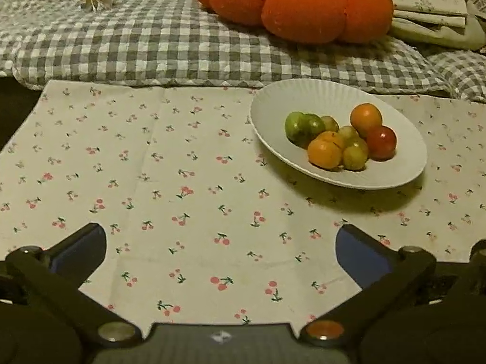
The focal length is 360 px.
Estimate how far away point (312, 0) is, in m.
0.48
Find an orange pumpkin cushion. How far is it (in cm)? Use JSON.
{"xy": [302, 1], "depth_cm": 48.2}
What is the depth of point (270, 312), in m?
0.24
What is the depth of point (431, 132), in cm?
45.5
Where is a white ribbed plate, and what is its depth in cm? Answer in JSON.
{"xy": [321, 97], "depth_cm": 45.3}
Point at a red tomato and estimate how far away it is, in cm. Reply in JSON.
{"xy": [382, 140], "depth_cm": 36.1}
